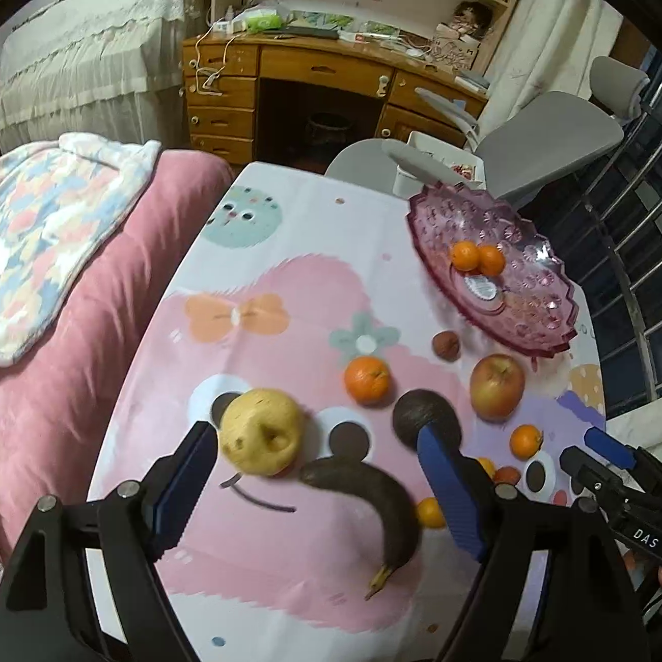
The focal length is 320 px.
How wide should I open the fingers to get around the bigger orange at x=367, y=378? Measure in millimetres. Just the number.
42
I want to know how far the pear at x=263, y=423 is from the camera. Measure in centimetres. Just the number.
22.7
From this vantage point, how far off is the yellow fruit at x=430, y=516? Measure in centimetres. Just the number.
23.9
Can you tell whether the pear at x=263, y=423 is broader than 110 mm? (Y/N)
N.
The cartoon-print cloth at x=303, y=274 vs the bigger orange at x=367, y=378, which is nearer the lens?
bigger orange
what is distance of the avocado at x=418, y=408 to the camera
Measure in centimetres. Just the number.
25.1
